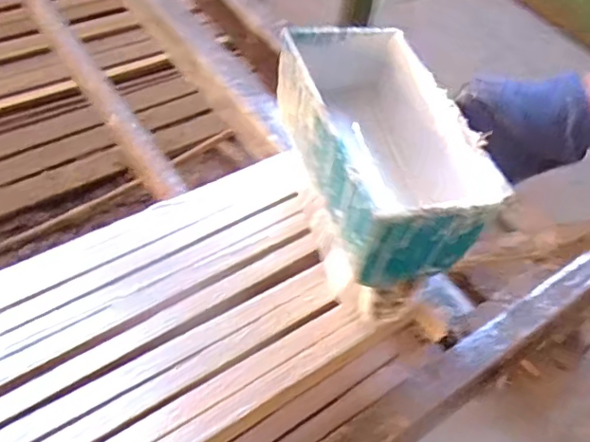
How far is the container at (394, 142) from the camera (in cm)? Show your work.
Endpoints: (332, 27), (448, 269)
True size: about 19.7 cm
Size in the image = sqrt((448 - 332)^2 + (269 - 27)^2) = 268 px
Focal length: about 550 px
Depth = focal length * true size / size in the image = 550 * 19.7 / 268 = 40.4 cm
